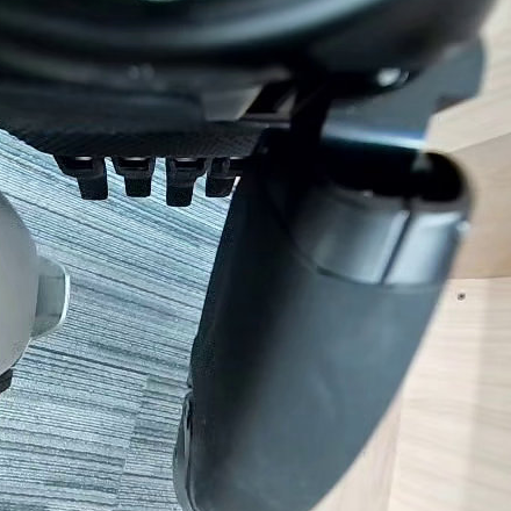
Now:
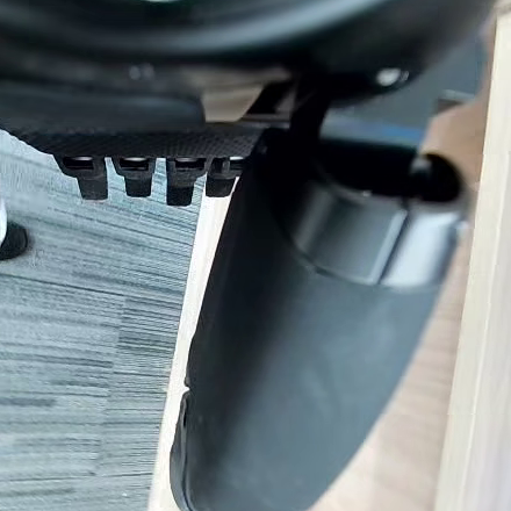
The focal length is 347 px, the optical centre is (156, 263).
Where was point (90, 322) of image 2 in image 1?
[102, 405]
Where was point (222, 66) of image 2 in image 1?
on the gripper
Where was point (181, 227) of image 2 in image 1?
hidden
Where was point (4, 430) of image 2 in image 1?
out of view
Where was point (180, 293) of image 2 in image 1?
hidden
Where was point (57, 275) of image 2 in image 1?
[70, 345]
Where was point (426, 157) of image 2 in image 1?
on the gripper
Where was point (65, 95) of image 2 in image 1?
on the gripper
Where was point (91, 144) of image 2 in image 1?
on the gripper
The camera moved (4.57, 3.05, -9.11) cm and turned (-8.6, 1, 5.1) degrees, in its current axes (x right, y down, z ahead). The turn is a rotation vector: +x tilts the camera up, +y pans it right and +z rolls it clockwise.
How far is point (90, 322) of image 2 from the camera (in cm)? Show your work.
In image 1: (102, 405)
Lens distortion: small
Without the rotation = (102, 405) rotated by (8.6, -1, -5.1) degrees = (109, 352)
Disparity in y = 352 - 322 = 30 px
Pixels from centre = 352 - 263 = 89 px
Depth = (focal length * move down - pixels from centre * move ahead) / disparity = (347 * 3.05 - 89 * (-9.11)) / 30 = (1058.35 - (-810.79)) / 30 = 1869.14 / 30 = 62.3 cm
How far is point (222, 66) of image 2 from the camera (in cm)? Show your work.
In image 1: it moves with the camera, so can't triangulate
Depth by eye ~ 4.7 cm
